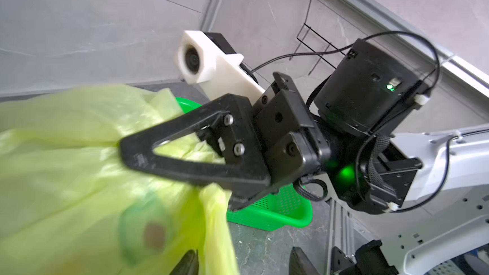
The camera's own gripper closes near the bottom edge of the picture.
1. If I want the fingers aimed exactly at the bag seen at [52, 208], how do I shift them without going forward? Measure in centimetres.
7.7 left, 3.6 up
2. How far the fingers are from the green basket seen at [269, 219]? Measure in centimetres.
29.8
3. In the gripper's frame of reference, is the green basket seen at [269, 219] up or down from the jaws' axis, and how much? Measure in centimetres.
19.1 down
